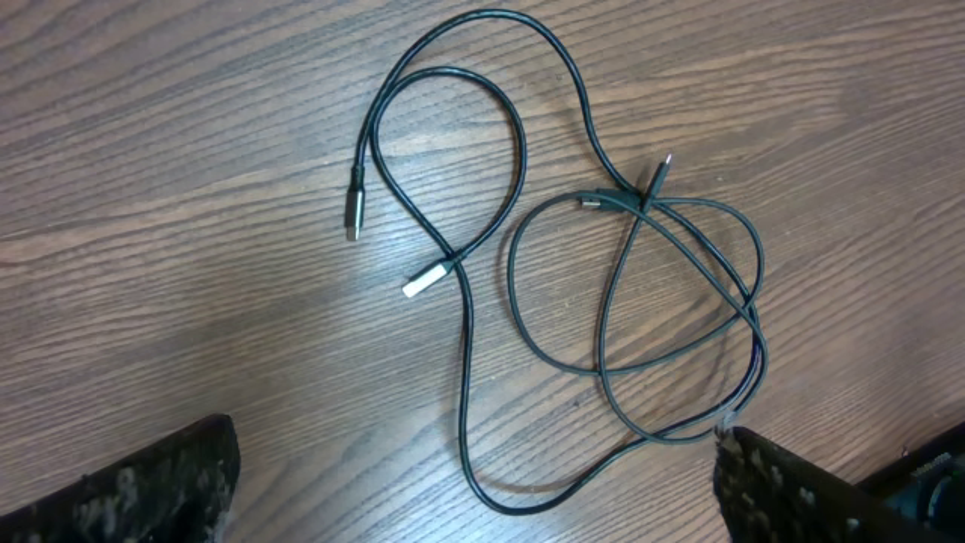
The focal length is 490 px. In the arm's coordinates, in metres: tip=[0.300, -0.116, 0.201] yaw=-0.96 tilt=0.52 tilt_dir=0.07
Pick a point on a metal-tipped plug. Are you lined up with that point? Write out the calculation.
Metal-tipped plug: at (438, 270)
Going straight down, the gripper lands at: (385, 320)
Error right in the picture ≈ 0.030 m
Error up in the picture ≈ 0.031 m
Picture right, in the arm's axes = (cos(yaw), sin(yaw)) = (cos(-0.96), sin(-0.96)) = (0.574, -0.819)
Picture up, in the arm's axes = (-sin(yaw), cos(yaw)) = (0.819, 0.574)
Move = error right × picture right + error up × picture up = 0.030 × (0.574, -0.819) + 0.031 × (0.819, 0.574) = (0.043, -0.007) m
New position = tip + move = (0.300, -0.116) + (0.043, -0.007) = (0.343, -0.123) m
Distance to move = √(0.043² + (-0.007)²) = 0.044 m
Lined up (within 0.02 m)? 0.044 ≥ 0.02, so no
